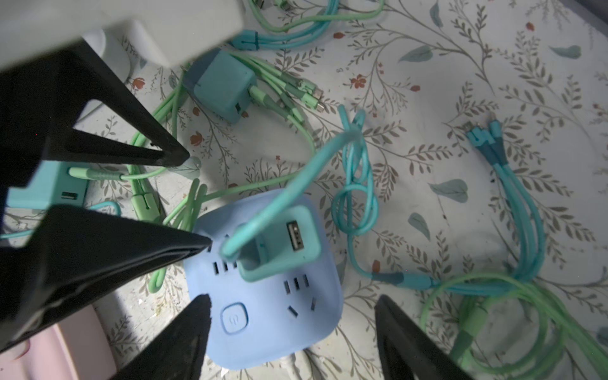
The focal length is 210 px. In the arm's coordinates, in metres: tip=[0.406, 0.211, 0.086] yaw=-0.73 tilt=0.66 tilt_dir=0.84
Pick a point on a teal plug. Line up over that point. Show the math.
Teal plug: pixel (286, 247)
Spot straight below the gripper: (291, 282)
Gap right in the image ≈ -0.002 m
Gap up in the image ≈ 0.023 m
Image right, in the arm's axes = (cos(yaw), sin(yaw)) = (cos(-0.73), sin(-0.73)) = (0.745, -0.667)
Image up, in the arm's axes = (-sin(yaw), cos(yaw)) = (0.667, 0.745)
Move = gap right · image right + gap up · image up = -0.002 · (0.745, -0.667) + 0.023 · (0.667, 0.745) = (0.014, 0.018) m
Target = tip + move = (0.406, 0.211) + (0.014, 0.018) = (0.420, 0.229) m
Distance to move = √(0.014² + 0.018²) = 0.023 m
Lined up before the move (within 0.02 m)? 0.023 ≥ 0.02, so no
